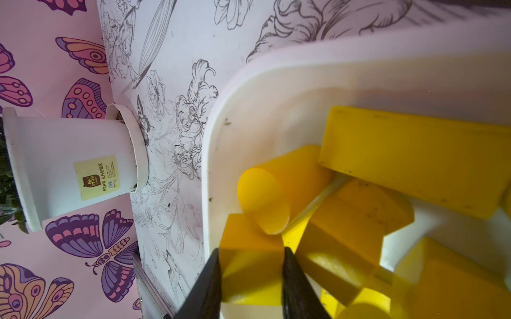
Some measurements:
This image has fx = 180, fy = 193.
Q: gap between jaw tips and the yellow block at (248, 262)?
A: 13 millimeters
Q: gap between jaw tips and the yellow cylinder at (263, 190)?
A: 41 millimeters
